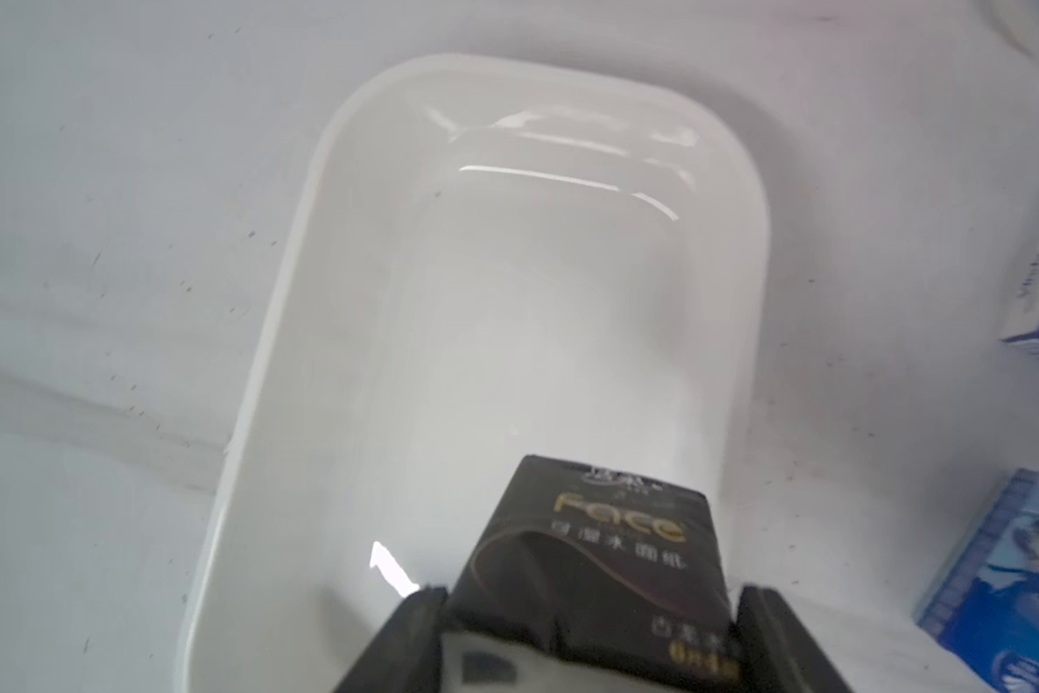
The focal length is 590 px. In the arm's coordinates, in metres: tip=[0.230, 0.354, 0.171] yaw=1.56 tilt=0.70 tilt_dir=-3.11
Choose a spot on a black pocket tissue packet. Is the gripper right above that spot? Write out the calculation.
Black pocket tissue packet: at (594, 551)
Going straight down, the gripper lands at: (598, 621)
Error right in the image: about 0.000 m
Error up in the image: about 0.010 m
Image right, in the arm's axes = (cos(yaw), sin(yaw)) = (cos(1.56), sin(1.56)) = (0.011, 1.000)
Image up, in the arm's axes = (-sin(yaw), cos(yaw)) = (-1.000, 0.011)
Move = error right * image right + error up * image up = 0.000 * (0.011, 1.000) + 0.010 * (-1.000, 0.011) = (-0.010, 0.000) m
New position = tip + move = (0.230, 0.354) + (-0.010, 0.000) = (0.220, 0.354) m
Distance to move = sqrt((-0.010)^2 + 0.000^2) = 0.010 m
Lined up (within 0.02 m)? 0.010 < 0.02, so yes
